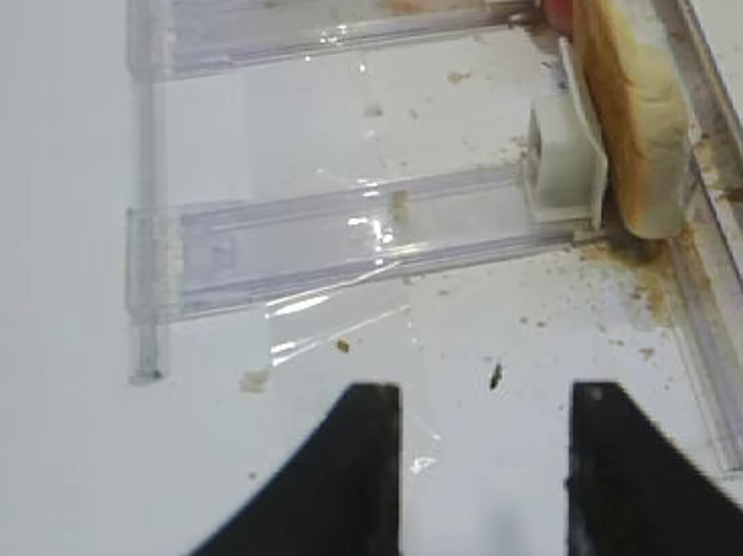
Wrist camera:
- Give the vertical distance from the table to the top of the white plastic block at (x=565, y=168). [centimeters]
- roughly 5.1 centimetres
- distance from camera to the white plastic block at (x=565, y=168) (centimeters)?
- roughly 30.2 centimetres
